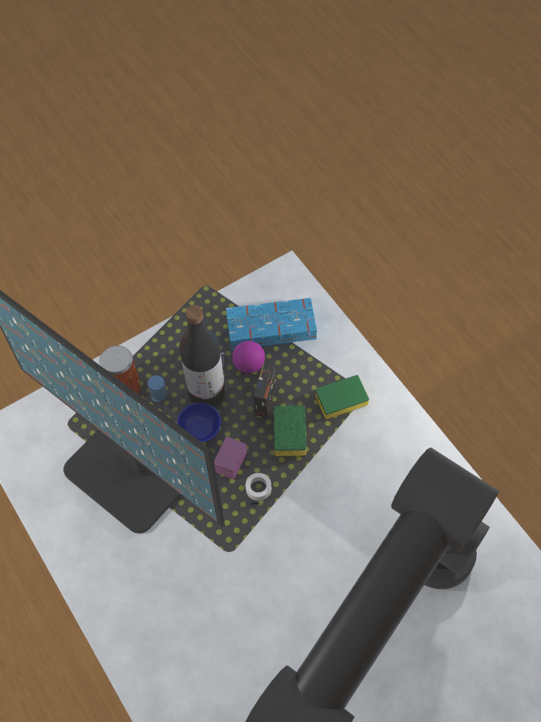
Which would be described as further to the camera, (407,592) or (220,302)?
(220,302)

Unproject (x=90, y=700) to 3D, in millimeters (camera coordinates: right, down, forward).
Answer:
(-480, 904, 2563)

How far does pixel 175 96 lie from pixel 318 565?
7.733 ft

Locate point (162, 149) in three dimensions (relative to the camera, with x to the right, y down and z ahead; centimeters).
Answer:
(-39.5, -77.3, 351.5)

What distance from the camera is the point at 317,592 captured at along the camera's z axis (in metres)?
1.761

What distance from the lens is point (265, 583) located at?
1.771m

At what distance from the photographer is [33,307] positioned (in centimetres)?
318.3

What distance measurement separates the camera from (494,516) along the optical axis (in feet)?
5.995

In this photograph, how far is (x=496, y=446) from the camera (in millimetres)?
2906

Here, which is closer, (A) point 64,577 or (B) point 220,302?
(A) point 64,577

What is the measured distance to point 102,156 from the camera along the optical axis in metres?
3.503

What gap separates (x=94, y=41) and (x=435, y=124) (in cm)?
138.6

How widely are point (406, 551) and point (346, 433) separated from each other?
26.23 inches

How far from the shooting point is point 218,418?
1911 mm

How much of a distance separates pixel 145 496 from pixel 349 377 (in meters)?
0.472

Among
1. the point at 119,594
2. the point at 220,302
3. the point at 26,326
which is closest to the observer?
the point at 26,326

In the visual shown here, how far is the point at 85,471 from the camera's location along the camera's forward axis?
6.159 feet
